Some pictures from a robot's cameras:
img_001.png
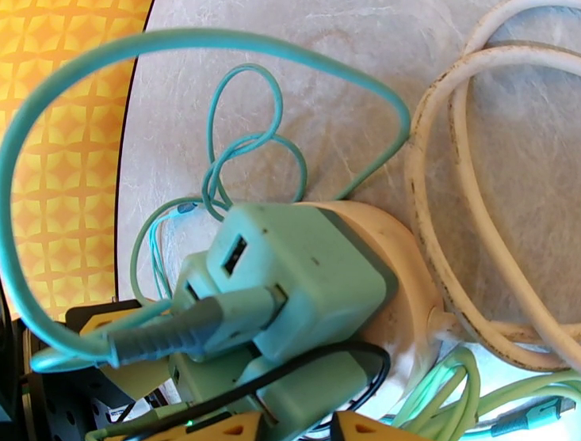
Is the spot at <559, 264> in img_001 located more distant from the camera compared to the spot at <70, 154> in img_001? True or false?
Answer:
False
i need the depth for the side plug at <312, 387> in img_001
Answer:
3.4 inches
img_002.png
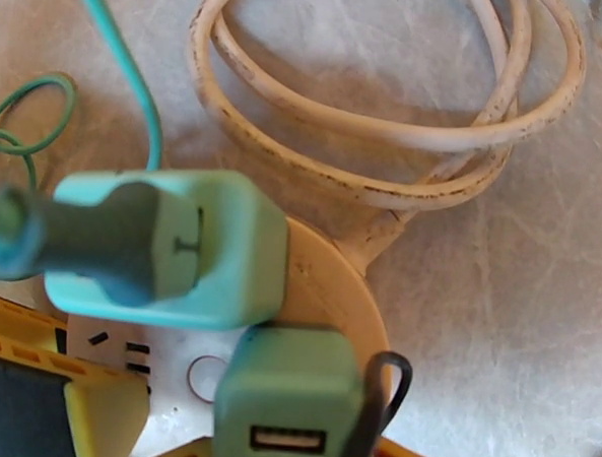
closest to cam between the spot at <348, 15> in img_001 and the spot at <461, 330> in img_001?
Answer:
The spot at <461, 330> in img_001
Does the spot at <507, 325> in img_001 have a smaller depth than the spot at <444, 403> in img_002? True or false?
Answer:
True
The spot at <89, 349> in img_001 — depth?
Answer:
2.4 inches
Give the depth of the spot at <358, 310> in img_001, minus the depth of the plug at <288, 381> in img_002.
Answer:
1.0 inches
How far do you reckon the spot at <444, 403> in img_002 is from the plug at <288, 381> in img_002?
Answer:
3.8 inches
